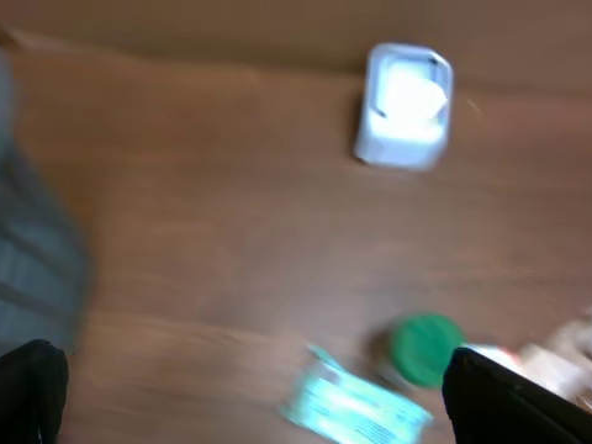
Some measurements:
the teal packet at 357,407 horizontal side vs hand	Right
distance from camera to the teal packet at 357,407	415mm
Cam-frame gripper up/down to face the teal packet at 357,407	Down
